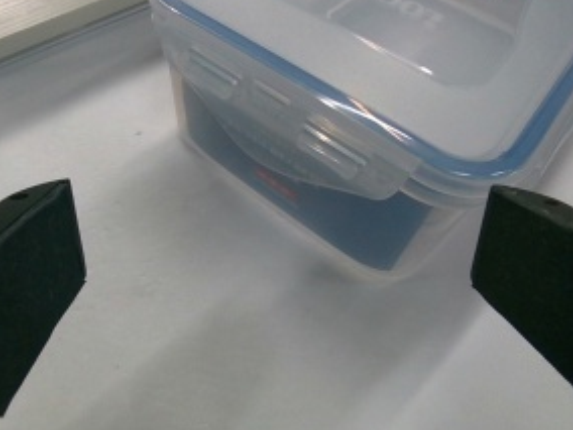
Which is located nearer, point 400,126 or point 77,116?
point 400,126

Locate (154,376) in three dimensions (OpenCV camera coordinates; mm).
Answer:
(-41, 50, 131)

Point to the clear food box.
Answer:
[386,101]

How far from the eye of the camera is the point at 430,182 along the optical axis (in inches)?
4.32

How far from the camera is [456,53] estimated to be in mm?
131

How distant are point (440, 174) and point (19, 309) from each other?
0.307 feet

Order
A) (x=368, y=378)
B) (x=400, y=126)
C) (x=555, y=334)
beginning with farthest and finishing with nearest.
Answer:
(x=368, y=378) > (x=400, y=126) > (x=555, y=334)

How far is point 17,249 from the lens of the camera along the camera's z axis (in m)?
0.070

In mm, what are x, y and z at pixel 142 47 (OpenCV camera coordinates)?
(-74, -85, 216)

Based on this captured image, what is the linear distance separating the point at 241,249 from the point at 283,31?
0.075 meters

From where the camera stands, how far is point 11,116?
0.182m

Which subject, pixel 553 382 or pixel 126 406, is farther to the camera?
pixel 553 382

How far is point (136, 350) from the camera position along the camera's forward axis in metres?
0.135

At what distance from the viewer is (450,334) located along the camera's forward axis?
0.152 meters

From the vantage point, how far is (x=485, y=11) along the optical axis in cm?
14.4

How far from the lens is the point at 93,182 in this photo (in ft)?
0.551

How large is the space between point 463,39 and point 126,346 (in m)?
0.140

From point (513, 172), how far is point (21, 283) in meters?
0.110
